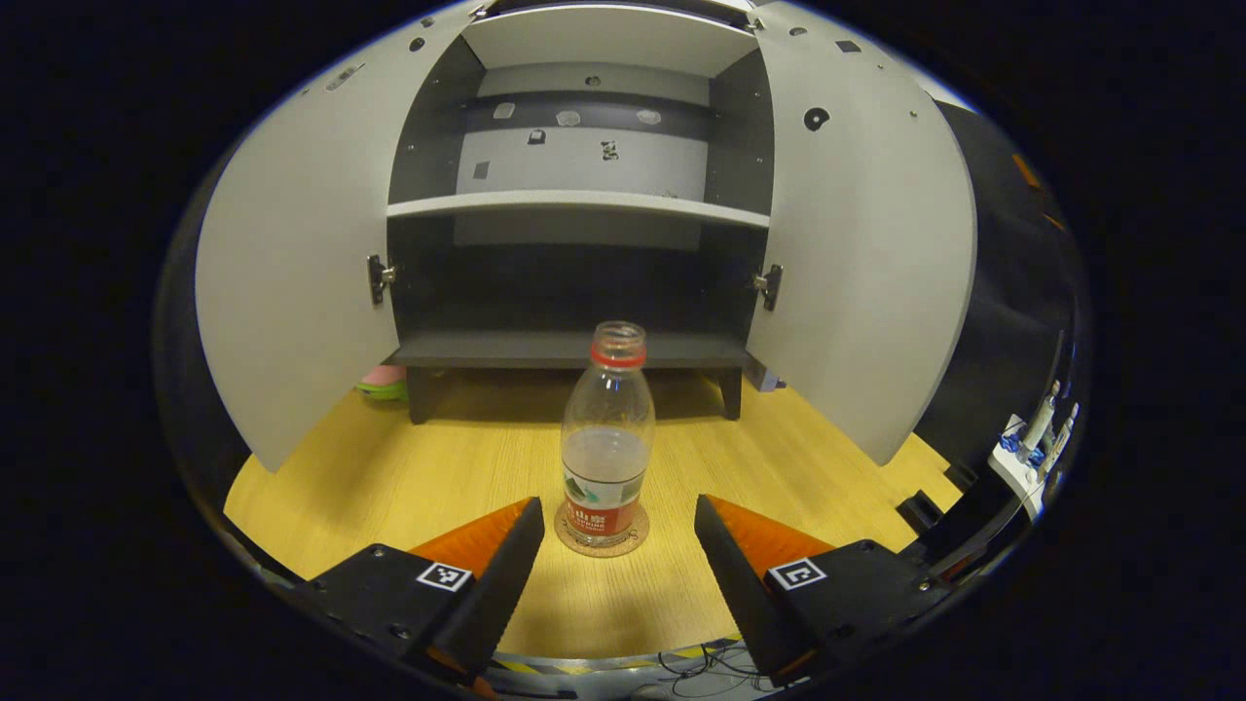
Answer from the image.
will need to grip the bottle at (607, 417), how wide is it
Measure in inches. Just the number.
2.2
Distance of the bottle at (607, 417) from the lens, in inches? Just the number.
6.6
